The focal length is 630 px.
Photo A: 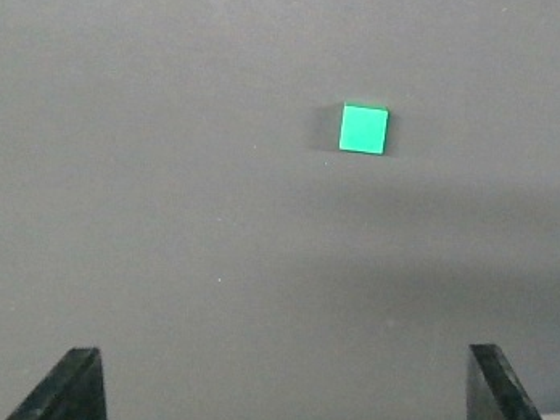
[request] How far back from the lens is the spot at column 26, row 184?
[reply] 0.557 m
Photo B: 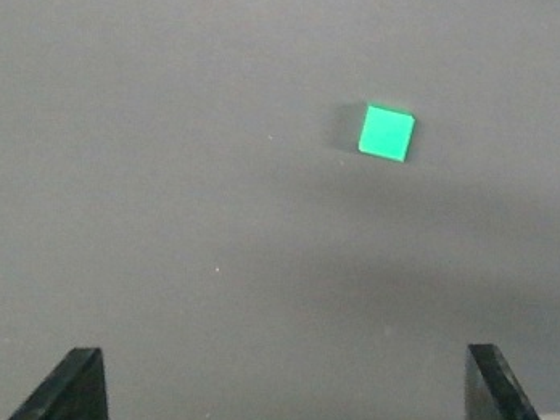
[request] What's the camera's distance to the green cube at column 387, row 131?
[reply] 0.490 m
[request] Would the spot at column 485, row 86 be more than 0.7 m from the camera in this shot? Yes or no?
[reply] no
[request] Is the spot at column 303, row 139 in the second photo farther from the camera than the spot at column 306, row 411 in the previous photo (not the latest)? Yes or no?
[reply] no
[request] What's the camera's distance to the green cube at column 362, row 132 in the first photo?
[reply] 0.511 m
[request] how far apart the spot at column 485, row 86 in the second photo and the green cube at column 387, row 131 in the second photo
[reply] 0.088 m
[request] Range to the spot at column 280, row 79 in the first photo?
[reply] 0.517 m
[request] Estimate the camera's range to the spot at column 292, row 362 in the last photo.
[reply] 0.567 m
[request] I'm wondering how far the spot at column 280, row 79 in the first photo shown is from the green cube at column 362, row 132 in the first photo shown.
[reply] 0.082 m
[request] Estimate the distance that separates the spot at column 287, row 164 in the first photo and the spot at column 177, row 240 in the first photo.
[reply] 0.118 m
